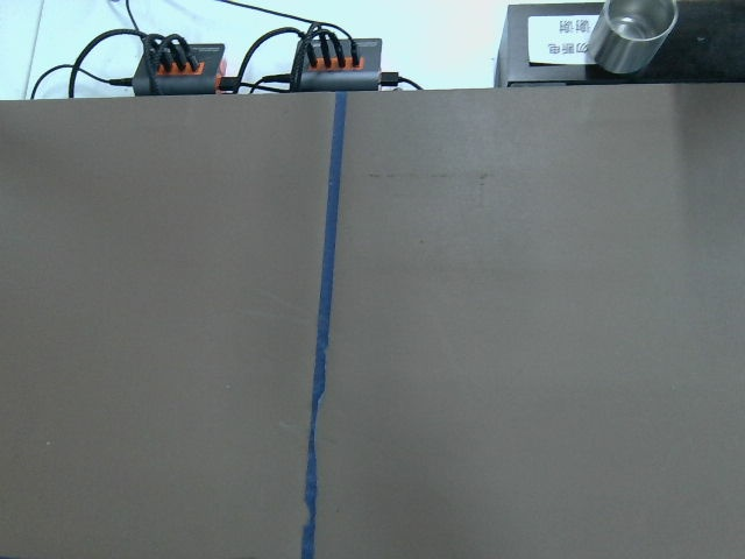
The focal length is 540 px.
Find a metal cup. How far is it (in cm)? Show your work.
Location: (631, 33)
Edges: (590, 37), (666, 37)
Span in pixels = 666 − 590 = 76 px
Actual span ≈ 6.2 cm
Depth = focal length × actual span ÷ span in pixels = 540 × 6.2 ÷ 76 = 44.1 cm
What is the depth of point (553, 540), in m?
0.385
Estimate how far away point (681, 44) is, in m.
0.470
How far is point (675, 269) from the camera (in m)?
0.413
